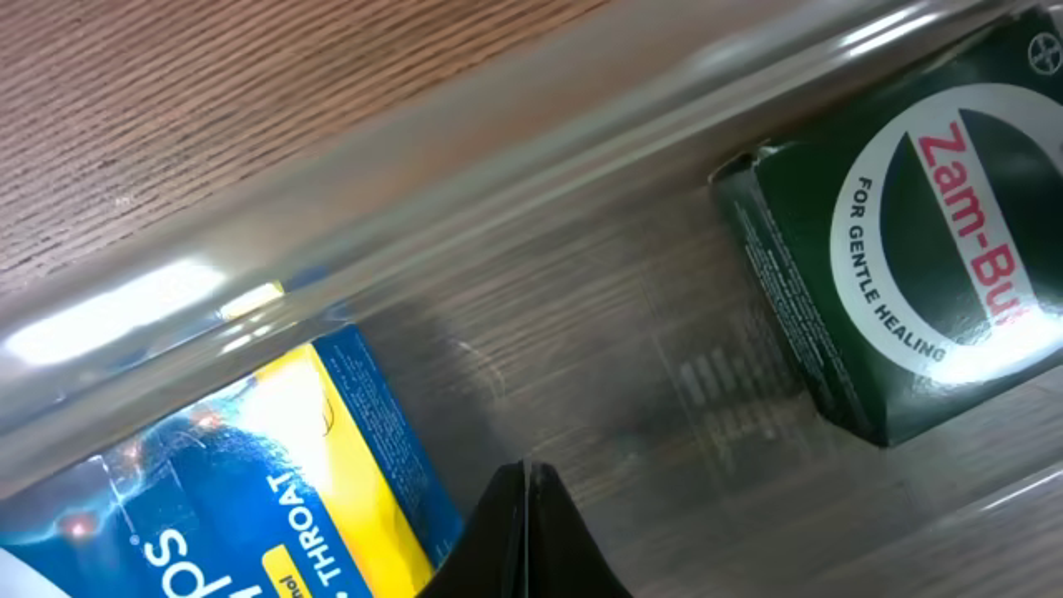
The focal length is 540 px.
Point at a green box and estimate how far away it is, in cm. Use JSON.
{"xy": [914, 233], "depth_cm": 9.8}
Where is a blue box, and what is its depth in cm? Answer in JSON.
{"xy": [233, 482], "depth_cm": 9.7}
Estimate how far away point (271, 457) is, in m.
0.10
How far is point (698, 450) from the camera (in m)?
0.13
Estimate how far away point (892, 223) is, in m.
0.10
